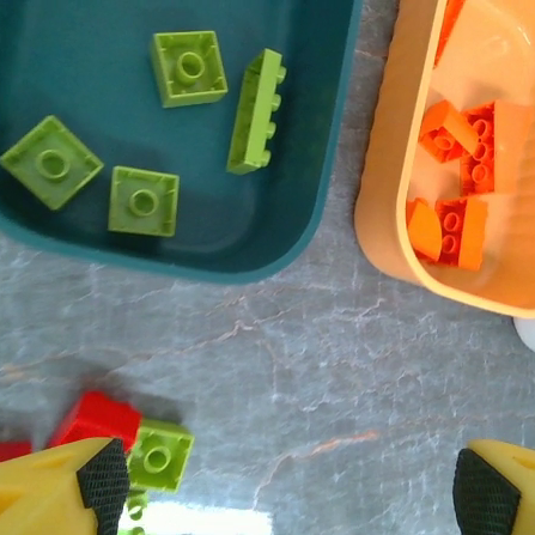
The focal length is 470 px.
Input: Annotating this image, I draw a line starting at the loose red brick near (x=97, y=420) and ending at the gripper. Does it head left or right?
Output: right
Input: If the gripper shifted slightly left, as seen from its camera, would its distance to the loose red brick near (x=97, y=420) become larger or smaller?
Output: smaller
